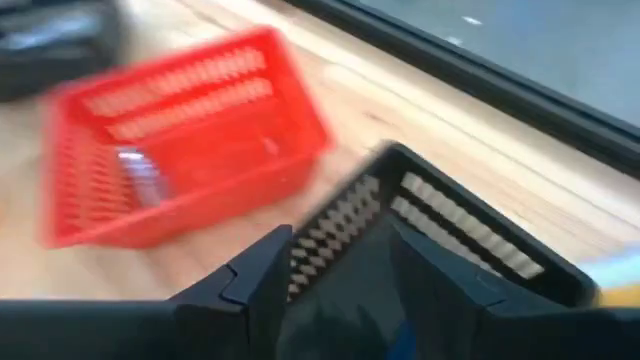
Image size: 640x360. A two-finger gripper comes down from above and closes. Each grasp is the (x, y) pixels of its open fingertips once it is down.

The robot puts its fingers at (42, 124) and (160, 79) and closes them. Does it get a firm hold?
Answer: No

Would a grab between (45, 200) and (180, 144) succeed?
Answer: Yes

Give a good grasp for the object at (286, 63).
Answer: [[185, 190], [206, 256]]

